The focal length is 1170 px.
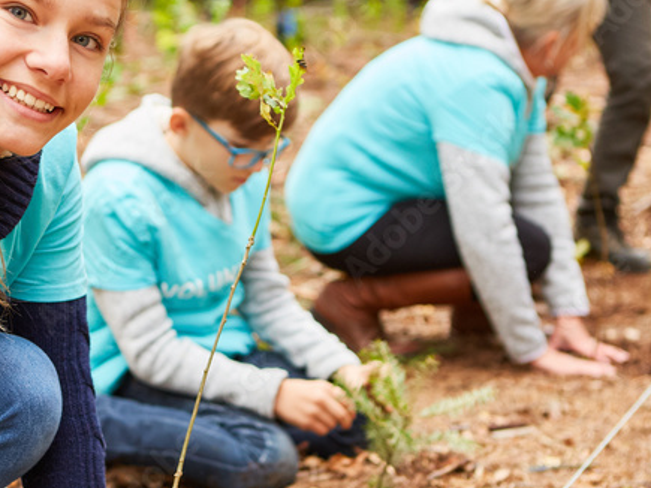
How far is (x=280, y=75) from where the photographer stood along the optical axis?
2.54 m

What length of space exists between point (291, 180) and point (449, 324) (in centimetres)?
94

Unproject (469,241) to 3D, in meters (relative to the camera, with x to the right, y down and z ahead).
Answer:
(0.40, -0.01, 3.33)

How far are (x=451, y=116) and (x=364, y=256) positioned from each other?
0.53 metres

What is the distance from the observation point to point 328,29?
1045 cm

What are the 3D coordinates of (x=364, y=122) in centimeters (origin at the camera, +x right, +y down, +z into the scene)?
(11, -36, 350)

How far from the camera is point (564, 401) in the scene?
3256mm

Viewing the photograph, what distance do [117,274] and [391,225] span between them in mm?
1091

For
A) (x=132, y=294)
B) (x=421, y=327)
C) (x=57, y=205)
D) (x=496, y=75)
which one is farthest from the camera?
(x=421, y=327)

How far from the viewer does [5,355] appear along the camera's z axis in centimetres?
170

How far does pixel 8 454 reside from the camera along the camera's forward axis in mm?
1687

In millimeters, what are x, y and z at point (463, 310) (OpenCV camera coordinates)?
(445, 216, 3844)

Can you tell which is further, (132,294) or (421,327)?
(421,327)

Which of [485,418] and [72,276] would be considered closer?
[72,276]

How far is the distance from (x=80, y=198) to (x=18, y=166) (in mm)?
212

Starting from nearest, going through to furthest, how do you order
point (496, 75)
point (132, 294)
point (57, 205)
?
point (57, 205) → point (132, 294) → point (496, 75)

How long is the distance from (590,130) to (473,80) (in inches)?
32.5

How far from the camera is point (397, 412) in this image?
2657mm

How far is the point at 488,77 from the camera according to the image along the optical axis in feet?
10.9

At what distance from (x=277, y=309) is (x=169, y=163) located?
0.52 metres

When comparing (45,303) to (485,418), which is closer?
(45,303)

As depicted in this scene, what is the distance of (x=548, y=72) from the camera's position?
11.4 ft

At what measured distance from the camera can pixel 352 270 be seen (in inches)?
143
